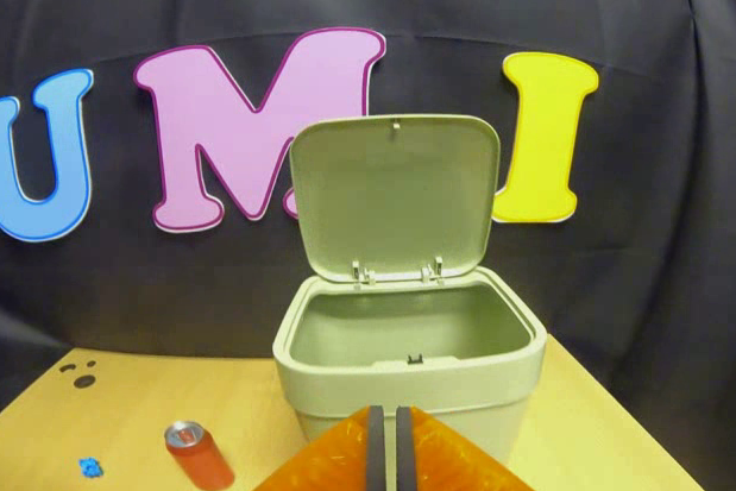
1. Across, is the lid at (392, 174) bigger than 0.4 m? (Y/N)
N
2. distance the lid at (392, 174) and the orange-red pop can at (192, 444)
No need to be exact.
Close to 0.40 m.
